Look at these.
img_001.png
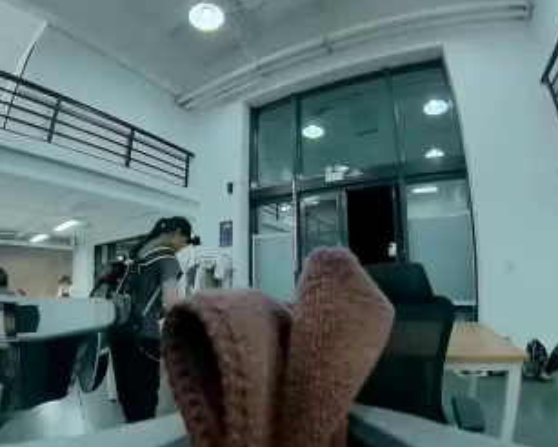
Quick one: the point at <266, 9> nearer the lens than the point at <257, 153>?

Yes

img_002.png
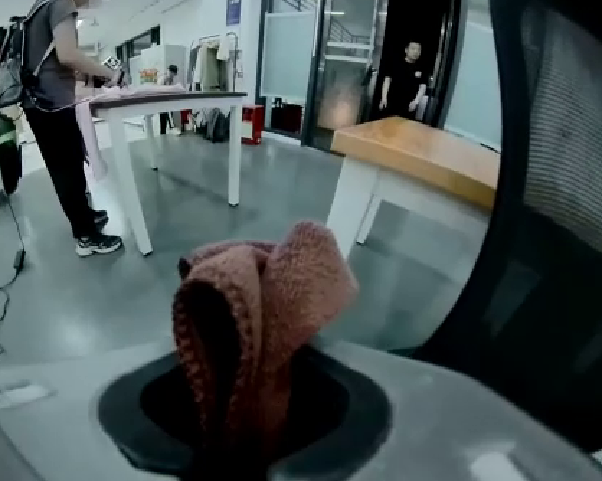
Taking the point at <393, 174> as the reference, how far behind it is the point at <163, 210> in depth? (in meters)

Approximately 1.00 metres

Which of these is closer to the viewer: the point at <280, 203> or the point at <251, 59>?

The point at <280, 203>

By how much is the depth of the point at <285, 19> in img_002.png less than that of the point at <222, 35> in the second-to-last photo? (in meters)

2.34 metres

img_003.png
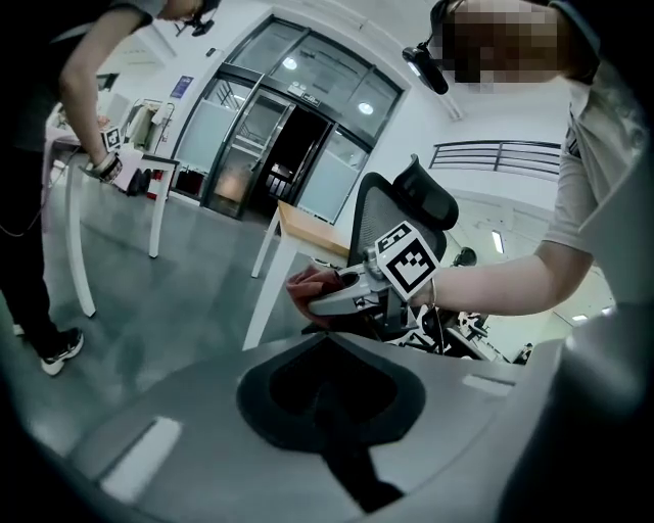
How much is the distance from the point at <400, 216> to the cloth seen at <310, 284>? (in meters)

Approximately 0.41 metres

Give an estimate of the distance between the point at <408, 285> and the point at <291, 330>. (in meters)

Approximately 1.04 metres

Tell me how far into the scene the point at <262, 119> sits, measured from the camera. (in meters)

Approximately 2.07 metres

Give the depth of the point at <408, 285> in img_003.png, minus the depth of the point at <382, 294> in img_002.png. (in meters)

-0.90 metres

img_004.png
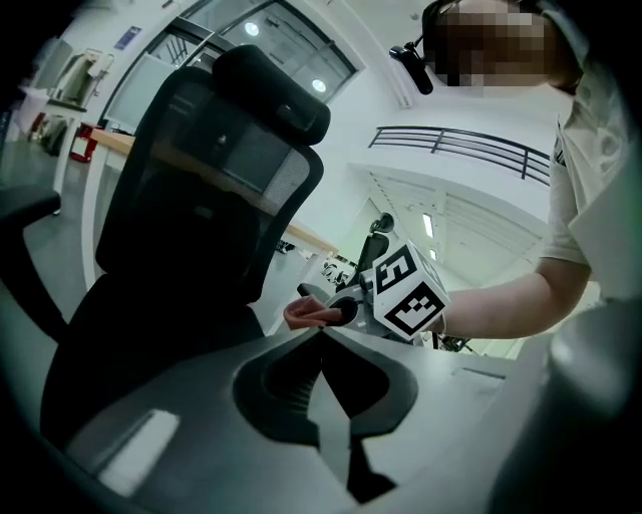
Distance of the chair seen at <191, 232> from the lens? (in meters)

Approximately 0.29 metres

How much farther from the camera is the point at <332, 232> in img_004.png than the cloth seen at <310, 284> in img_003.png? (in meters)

3.72 metres

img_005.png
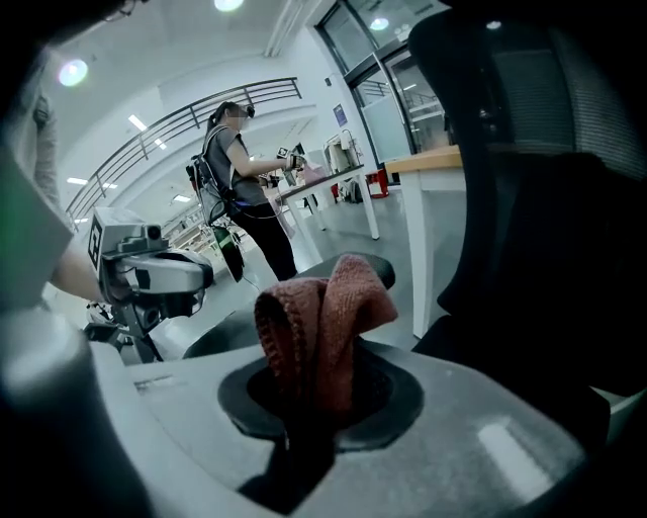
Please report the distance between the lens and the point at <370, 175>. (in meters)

Approximately 2.64 metres

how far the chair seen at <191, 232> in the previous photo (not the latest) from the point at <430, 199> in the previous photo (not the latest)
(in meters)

Approximately 3.78 metres

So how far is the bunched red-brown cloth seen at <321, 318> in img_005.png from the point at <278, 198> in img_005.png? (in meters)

Approximately 1.17 metres

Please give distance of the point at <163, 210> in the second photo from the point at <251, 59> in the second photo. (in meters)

Approximately 2.64 metres

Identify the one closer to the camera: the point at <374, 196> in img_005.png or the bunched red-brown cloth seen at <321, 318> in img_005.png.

The bunched red-brown cloth seen at <321, 318> in img_005.png

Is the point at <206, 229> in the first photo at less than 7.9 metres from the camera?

Yes

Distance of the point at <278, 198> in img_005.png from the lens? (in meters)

Approximately 1.07 metres

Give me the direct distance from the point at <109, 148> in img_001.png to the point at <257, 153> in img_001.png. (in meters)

Approximately 2.52 metres

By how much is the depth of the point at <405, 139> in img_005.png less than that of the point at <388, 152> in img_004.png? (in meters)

0.39 metres

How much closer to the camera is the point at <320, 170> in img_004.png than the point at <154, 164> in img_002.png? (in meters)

1.27 metres

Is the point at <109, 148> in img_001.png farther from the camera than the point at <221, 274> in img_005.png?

Yes

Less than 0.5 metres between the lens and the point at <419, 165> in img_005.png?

Yes

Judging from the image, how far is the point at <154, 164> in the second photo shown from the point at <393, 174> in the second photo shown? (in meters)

Approximately 2.22 metres

